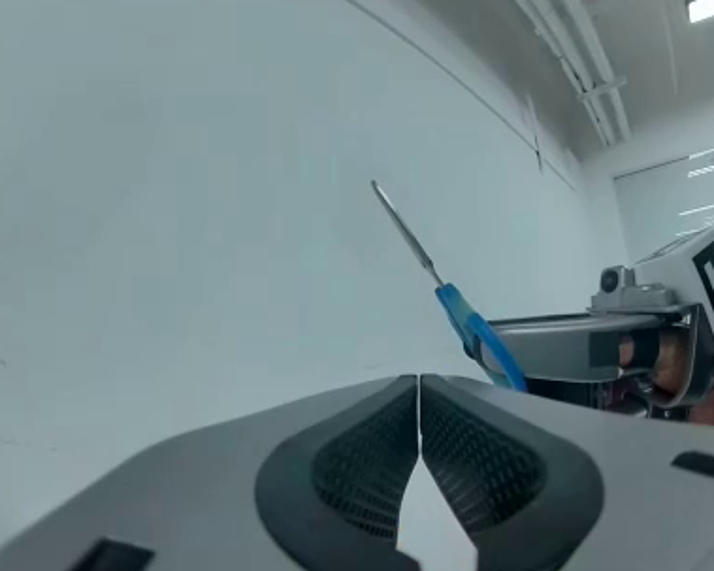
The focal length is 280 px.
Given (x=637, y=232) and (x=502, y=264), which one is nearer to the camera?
(x=502, y=264)

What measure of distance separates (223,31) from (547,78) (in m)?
2.81

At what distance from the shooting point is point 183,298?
0.43 meters

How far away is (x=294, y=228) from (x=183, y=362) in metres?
0.29

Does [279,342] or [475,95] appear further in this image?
[475,95]

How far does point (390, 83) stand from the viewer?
27.83 inches

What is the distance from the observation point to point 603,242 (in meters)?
1.91

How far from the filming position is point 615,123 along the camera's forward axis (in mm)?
1547

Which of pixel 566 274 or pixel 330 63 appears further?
pixel 566 274

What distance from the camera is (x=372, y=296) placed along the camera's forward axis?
0.63 meters

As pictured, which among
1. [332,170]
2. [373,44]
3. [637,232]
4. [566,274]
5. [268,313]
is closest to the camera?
[268,313]

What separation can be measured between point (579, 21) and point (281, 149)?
5.703 feet

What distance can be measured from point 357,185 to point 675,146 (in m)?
2.92

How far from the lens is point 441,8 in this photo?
94.7 cm

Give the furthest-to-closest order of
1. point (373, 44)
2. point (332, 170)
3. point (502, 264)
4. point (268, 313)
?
point (502, 264), point (373, 44), point (332, 170), point (268, 313)

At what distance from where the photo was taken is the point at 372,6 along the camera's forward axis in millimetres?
680

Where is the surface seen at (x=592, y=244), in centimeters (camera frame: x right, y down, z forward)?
(201.5, -31.0, 190.7)

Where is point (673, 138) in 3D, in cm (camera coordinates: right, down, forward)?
(268.7, -121.2, 129.4)

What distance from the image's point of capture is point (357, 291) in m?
0.61

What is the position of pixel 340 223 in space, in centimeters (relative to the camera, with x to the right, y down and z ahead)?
(-3.8, -13.0, 59.6)

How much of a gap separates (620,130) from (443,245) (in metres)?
2.50

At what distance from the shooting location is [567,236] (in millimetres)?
1495

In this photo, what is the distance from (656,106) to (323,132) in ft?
10.17
